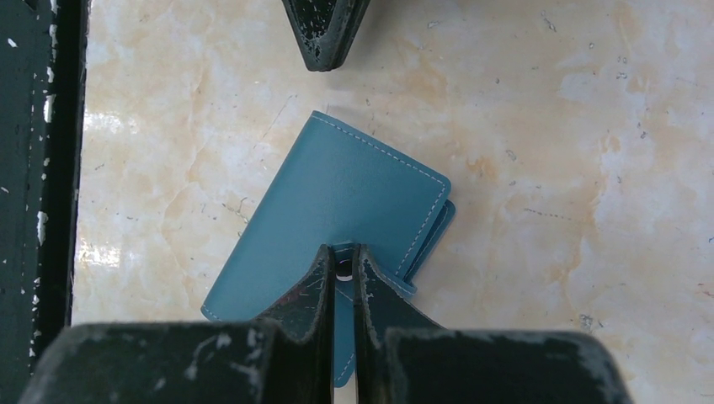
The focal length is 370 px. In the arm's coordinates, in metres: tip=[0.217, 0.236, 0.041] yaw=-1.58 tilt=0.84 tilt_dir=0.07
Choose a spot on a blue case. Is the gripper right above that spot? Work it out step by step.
Blue case: pixel (353, 194)
Where the gripper would land: (353, 244)
Error right in the picture ~ 0.001 m
Error up in the picture ~ 0.025 m
Picture right, in the arm's axes = (cos(yaw), sin(yaw)) = (cos(-1.58), sin(-1.58)) = (-0.009, -1.000)
Picture up, in the arm's axes = (-sin(yaw), cos(yaw)) = (1.000, -0.009)
Move = error right * picture right + error up * picture up = 0.001 * (-0.009, -1.000) + 0.025 * (1.000, -0.009) = (0.025, -0.001) m
Goal = tip + move = (0.217, 0.236) + (0.025, -0.001) = (0.242, 0.235) m
Distance to move = sqrt(0.025**2 + (-0.001)**2) = 0.025 m
Lined up (within 0.02 m)? 0.025 >= 0.02, so no
